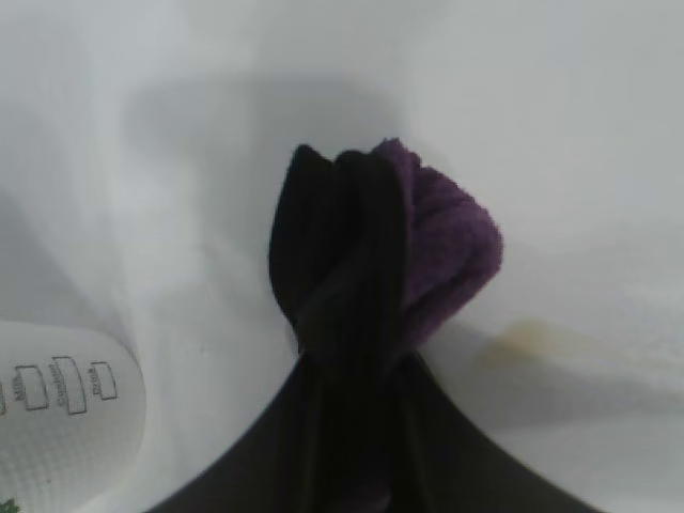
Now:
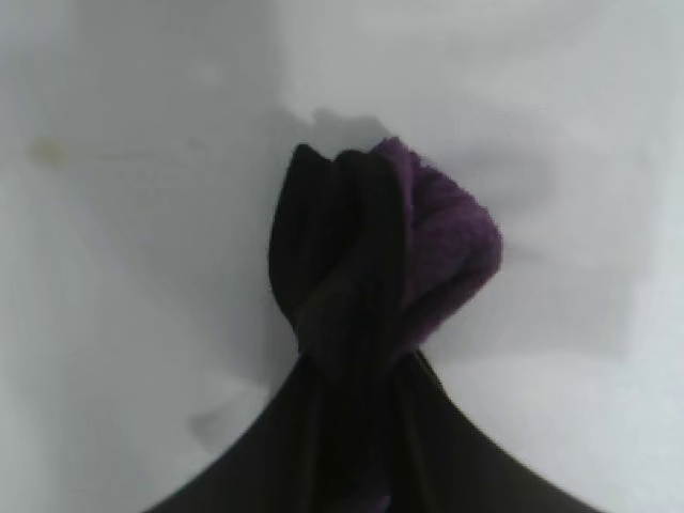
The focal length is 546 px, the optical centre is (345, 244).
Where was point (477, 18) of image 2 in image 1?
out of view
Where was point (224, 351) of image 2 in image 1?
out of view
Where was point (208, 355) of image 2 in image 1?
out of view
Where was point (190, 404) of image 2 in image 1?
out of view
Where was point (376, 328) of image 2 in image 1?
moved
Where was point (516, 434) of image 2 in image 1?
out of view
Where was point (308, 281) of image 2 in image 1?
moved
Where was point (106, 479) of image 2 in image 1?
out of view
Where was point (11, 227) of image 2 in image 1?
hidden
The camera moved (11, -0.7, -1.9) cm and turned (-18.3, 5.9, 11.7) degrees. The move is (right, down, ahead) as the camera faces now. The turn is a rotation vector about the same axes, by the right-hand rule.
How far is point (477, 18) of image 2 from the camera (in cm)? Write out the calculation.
Same point in image 1: out of view, so can't triangulate
Estimated depth: about 13.0 cm
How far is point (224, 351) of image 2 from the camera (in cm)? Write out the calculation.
Same point in image 1: out of view, so can't triangulate
Estimated depth: about 16.6 cm
